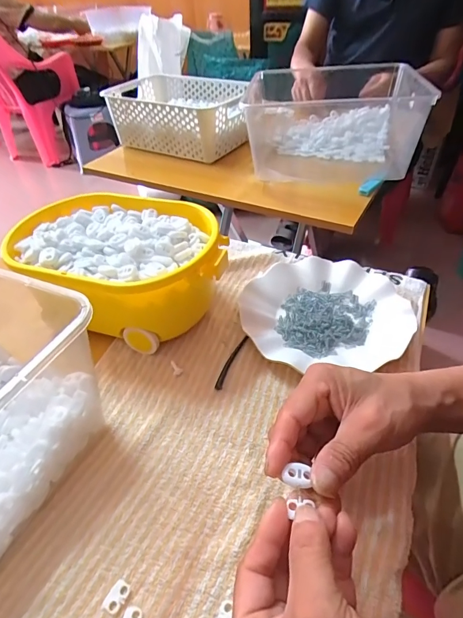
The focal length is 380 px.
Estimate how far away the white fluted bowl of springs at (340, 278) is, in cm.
44.4
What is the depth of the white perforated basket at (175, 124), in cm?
86.7
